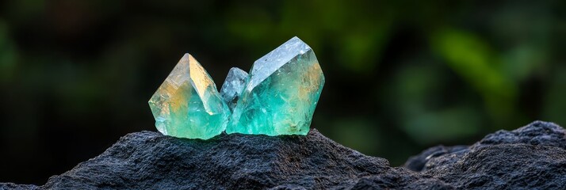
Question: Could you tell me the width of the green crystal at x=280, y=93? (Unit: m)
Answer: About 0.026 m.

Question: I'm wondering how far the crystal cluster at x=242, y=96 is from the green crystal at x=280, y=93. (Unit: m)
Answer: About 0.014 m.

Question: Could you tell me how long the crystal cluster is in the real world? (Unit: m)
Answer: About 0.060 m.

